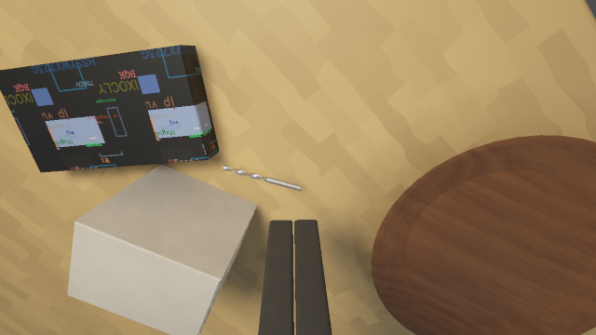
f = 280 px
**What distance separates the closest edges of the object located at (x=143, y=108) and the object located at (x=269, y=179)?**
0.4 in

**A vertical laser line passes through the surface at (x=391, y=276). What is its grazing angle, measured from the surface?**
63 deg

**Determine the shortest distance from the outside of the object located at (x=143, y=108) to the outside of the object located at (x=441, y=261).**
4.6 in

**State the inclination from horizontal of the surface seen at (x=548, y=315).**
27 deg

